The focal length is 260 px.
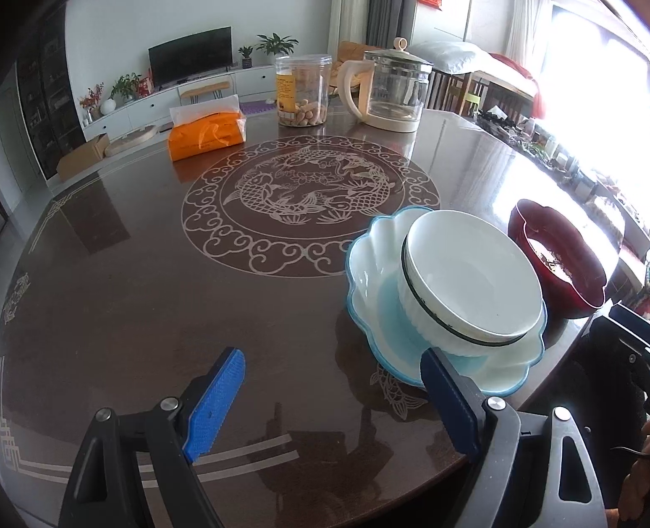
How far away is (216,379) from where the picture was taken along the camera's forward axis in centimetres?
8.5

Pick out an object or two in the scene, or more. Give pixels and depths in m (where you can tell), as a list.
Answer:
- orange tissue pack [206, 133]: 0.386 m
- white ribbed bowl [475, 291]: 0.174 m
- dark table [118, 286]: 0.219 m
- glass kettle [391, 93]
- pale blue scalloped plate [370, 282]

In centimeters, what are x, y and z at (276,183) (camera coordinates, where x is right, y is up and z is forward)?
(-6.6, 11.0, 33.6)

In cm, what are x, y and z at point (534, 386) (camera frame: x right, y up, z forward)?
(20.0, -11.3, 16.4)

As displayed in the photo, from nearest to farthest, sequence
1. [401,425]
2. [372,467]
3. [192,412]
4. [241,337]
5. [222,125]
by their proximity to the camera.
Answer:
[192,412] < [372,467] < [401,425] < [241,337] < [222,125]

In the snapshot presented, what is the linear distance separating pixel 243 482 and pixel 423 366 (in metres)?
0.145

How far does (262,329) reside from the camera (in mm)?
201

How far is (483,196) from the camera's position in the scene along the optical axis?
0.356 metres

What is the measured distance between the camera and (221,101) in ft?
1.190

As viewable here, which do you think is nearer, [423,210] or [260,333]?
[260,333]

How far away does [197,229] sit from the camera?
276mm

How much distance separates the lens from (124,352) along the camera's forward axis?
0.571 ft

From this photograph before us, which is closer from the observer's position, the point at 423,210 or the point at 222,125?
the point at 423,210

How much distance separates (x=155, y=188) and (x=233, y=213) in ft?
0.590

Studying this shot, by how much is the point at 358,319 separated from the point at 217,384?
93 millimetres

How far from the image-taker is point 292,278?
0.773ft

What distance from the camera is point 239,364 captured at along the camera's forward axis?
0.358 feet

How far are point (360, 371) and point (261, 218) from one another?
0.198m
